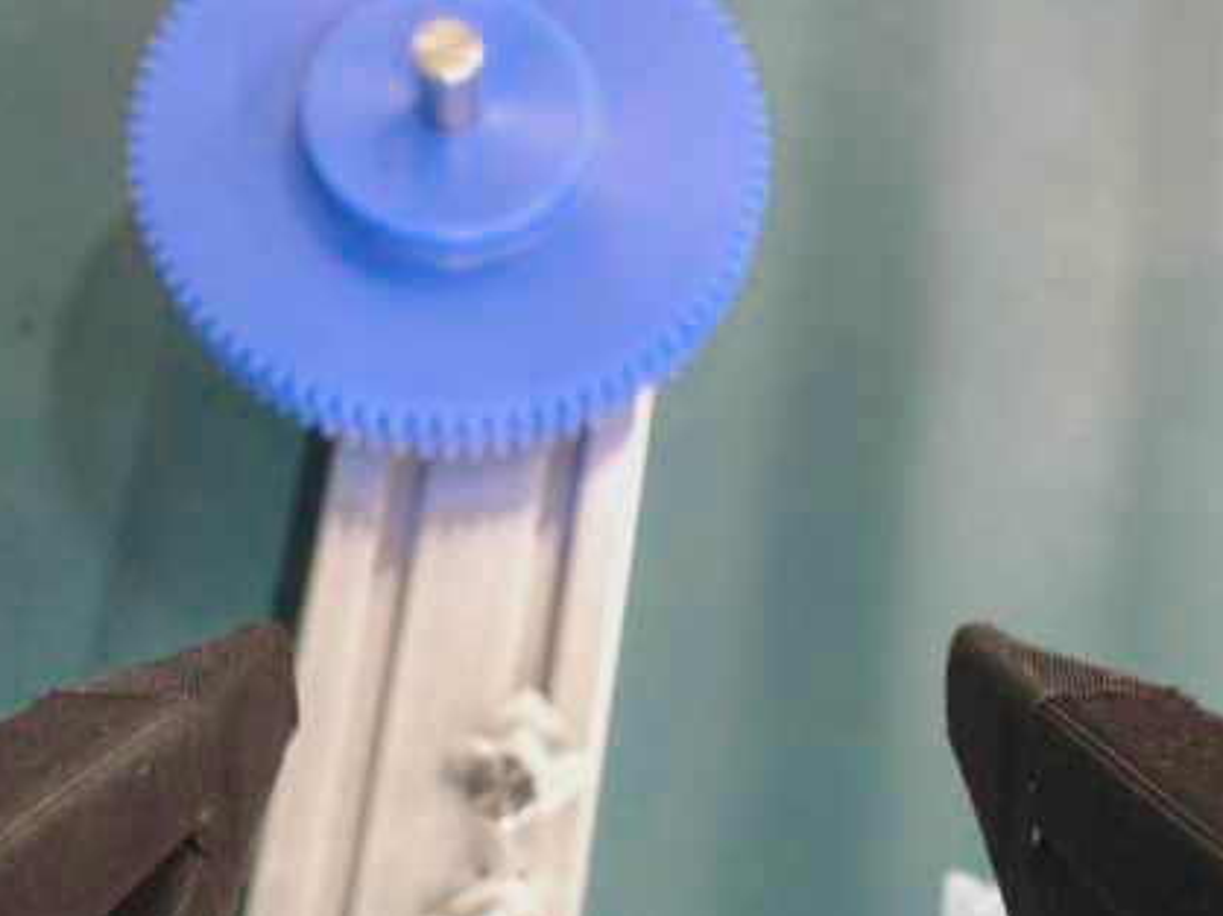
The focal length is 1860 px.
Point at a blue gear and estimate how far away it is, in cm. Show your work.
Position in the image: (440, 297)
Edges: (133, 181), (768, 181)
Span in the image = 768 - 133 = 635 px
Physical span ≈ 12.0 cm
Depth = focal length · physical span / span in the image = 1860 · 12.0 / 635 = 35.1 cm
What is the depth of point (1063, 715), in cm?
13.2
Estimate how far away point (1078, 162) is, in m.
0.43
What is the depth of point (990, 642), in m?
0.15
